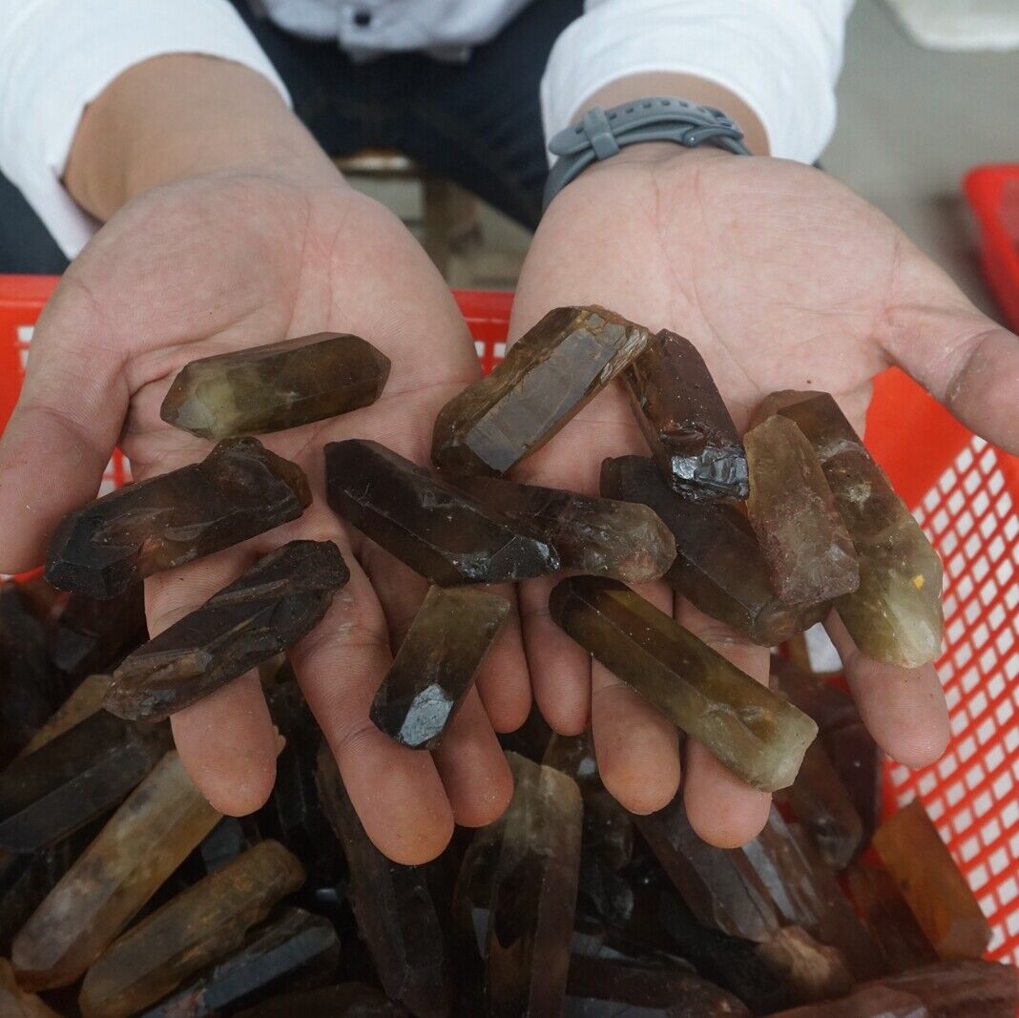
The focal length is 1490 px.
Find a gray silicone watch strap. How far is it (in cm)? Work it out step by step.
Pixel: (634, 131)
Edge pixels: (550, 151), (727, 116)
Span in pixels = sqrt((727 - 550)^2 + (151 - 116)^2) = 180 px
Actual span ≈ 5.5 cm
Distance from the camera = focal length * actual span / span in pixels = 1490 * 5.5 / 180 = 45.5 cm
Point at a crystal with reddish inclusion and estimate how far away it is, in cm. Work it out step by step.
Pixel: (875, 538)
Edge pixels: (812, 393), (925, 662)
Span in pixels = sqrt((925 - 812)^2 + (662 - 393)^2) = 292 px
Actual span ≈ 7.0 cm
Distance from the camera = focal length * actual span / span in pixels = 1490 * 7.0 / 292 = 35.7 cm
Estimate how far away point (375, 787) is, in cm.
31.9
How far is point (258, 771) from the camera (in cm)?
32.2
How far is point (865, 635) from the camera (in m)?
0.354
